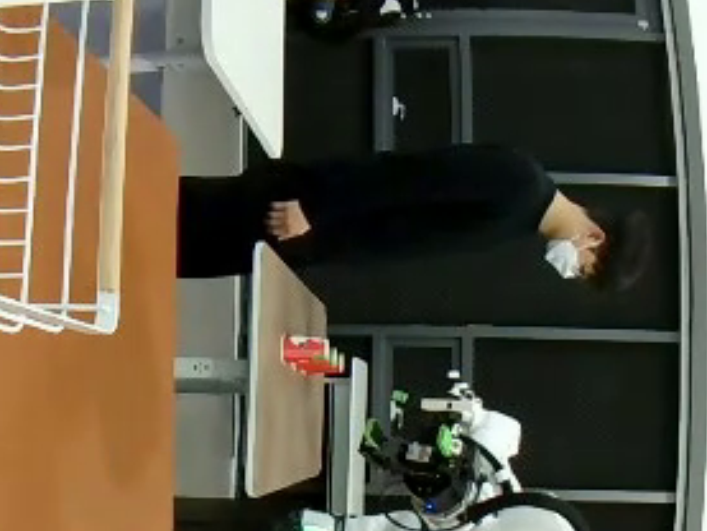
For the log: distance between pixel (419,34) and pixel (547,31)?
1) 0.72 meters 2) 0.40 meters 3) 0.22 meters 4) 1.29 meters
1
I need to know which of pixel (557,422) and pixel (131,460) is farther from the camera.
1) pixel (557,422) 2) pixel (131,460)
1
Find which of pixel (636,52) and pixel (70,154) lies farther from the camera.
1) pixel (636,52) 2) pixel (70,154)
1
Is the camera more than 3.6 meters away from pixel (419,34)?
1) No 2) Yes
2
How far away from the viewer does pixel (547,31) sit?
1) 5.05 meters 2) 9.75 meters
1
